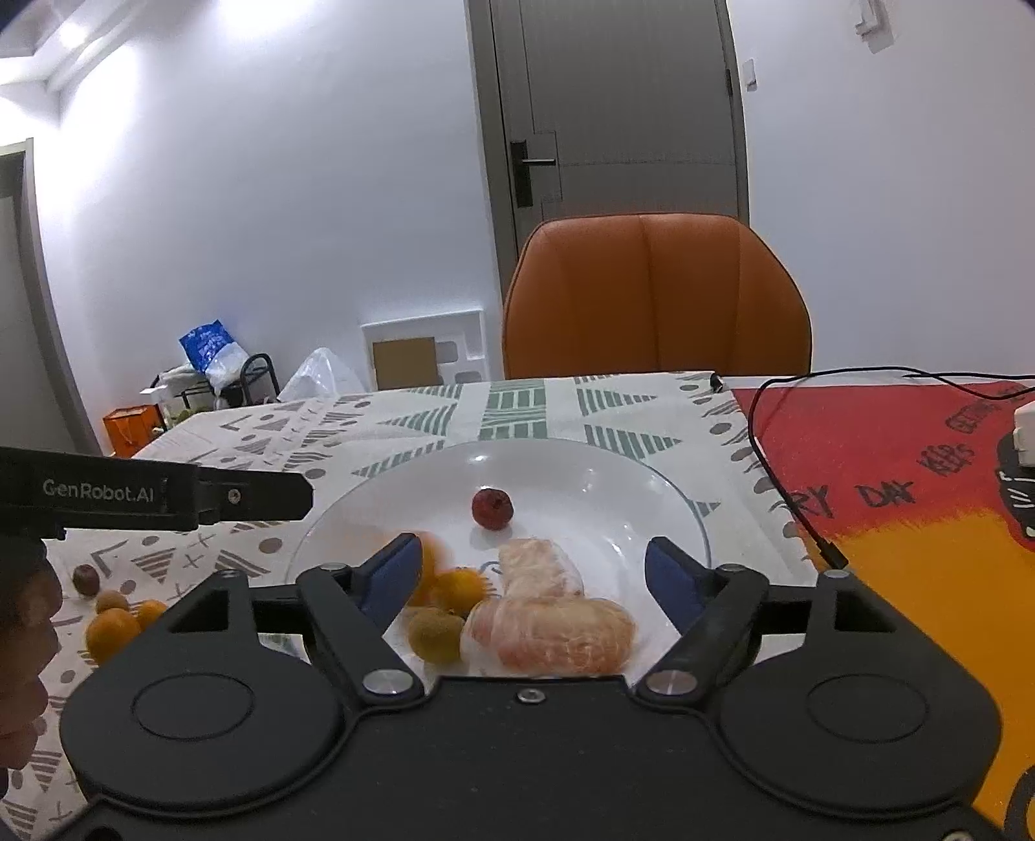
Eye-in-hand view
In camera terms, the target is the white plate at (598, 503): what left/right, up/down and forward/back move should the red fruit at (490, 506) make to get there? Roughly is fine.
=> 61 mm to the right, 3 mm up, 8 mm back
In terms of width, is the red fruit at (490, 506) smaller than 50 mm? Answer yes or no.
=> yes
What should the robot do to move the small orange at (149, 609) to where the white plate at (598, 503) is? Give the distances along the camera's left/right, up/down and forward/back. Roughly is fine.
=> 269 mm to the right, 67 mm up, 59 mm forward
